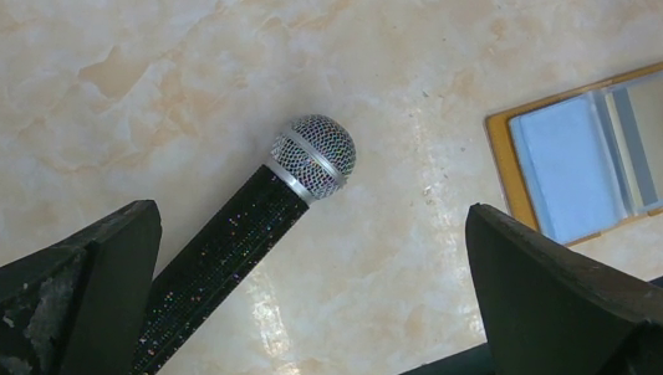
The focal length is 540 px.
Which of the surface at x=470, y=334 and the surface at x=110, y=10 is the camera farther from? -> That would be the surface at x=470, y=334.
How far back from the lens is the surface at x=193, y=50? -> The camera is 0.334 m from the surface at x=193, y=50.
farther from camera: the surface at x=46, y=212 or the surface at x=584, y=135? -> The surface at x=584, y=135 is farther.
